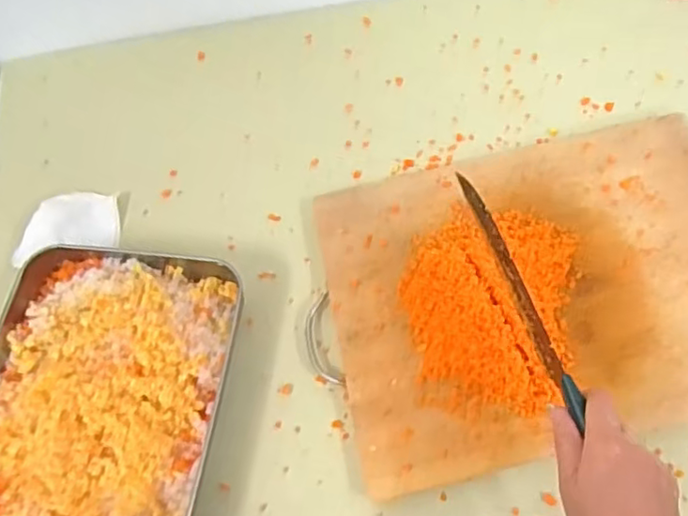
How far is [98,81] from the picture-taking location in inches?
27.34

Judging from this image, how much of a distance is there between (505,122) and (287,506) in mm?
408

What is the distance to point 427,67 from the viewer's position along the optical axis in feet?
2.12

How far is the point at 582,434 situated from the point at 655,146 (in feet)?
1.05

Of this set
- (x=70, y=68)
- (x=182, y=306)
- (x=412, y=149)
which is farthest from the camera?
(x=70, y=68)

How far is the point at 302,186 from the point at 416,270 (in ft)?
0.49

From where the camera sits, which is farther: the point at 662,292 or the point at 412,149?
the point at 412,149

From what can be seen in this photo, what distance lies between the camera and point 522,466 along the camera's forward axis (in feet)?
1.60

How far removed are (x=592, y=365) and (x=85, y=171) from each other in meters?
0.52

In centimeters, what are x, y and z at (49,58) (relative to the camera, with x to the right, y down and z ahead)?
(-31.4, -21.9, 71.1)

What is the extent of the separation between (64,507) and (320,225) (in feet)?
0.97

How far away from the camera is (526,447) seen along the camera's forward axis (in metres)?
0.48

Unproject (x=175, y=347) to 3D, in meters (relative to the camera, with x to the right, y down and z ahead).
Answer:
(-0.133, 0.072, 0.531)

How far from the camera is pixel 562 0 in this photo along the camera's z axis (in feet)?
2.12

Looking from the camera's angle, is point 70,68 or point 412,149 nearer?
point 412,149

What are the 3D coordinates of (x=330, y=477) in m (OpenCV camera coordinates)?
(-0.007, 0.179, 0.517)

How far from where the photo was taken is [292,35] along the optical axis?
68.7cm

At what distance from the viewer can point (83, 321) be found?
554 millimetres

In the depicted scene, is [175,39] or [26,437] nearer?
[26,437]

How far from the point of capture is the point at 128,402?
52.2 centimetres

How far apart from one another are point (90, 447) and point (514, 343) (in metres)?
0.34

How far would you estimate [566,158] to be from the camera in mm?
559

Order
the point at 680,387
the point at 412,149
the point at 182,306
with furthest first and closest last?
the point at 412,149 → the point at 182,306 → the point at 680,387
